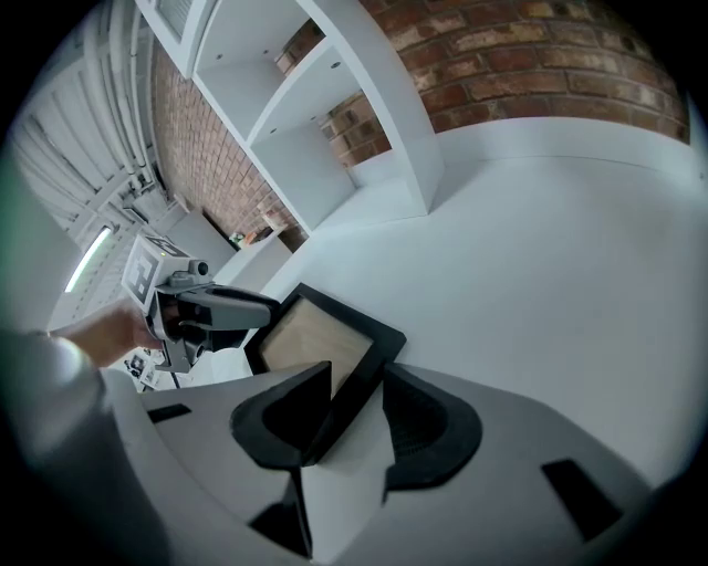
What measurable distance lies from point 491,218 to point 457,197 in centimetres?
7.8

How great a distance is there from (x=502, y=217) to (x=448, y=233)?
6.9 centimetres

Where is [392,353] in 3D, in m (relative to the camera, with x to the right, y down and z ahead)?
(0.025, 0.051, 0.111)

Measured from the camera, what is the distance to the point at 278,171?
1.013 feet

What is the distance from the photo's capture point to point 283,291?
281mm

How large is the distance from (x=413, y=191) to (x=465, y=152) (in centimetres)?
24.2

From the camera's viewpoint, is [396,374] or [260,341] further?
[260,341]

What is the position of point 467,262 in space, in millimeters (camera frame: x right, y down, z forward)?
(105, -18, 142)

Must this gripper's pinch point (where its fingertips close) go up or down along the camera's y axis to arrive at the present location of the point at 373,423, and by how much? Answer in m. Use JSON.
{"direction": "down", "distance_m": 0.044}

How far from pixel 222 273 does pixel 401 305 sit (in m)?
1.62

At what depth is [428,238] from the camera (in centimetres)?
18.9

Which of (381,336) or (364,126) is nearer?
(381,336)

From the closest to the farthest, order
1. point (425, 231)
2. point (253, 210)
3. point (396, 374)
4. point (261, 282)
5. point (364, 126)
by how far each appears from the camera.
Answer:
1. point (396, 374)
2. point (425, 231)
3. point (364, 126)
4. point (261, 282)
5. point (253, 210)

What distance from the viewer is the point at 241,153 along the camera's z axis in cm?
65.8

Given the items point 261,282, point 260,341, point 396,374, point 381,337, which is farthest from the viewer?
point 261,282

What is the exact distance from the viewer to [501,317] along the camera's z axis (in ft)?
0.32

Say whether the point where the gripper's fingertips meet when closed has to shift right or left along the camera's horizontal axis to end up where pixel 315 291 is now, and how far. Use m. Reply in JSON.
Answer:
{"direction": "left", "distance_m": 0.042}

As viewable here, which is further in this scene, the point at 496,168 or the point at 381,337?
the point at 496,168

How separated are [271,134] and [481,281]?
43.9cm

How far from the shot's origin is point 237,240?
4.955 ft

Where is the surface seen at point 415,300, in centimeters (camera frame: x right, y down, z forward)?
(5.3, 1.7, 14.7)

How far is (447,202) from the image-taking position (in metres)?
0.22

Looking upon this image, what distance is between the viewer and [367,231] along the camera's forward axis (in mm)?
268

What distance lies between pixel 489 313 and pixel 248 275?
972 mm

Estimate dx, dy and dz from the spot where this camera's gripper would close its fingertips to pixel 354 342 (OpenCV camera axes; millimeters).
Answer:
(5, -4, 23)

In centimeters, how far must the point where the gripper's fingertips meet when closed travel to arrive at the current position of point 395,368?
3.5

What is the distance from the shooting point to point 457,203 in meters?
0.20
